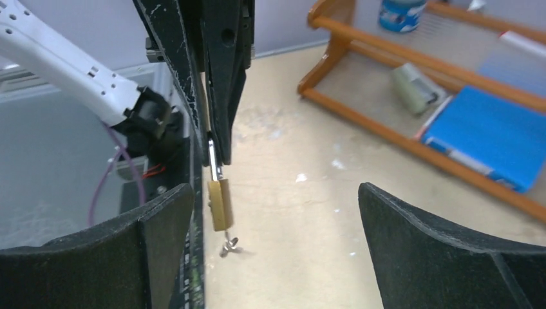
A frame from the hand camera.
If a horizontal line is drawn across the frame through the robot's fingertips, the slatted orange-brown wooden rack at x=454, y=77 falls above it.
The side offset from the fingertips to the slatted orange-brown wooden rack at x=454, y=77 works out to 24.1 cm to the right.
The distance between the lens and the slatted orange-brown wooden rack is 37.6 cm.
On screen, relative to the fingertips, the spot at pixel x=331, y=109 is higher.
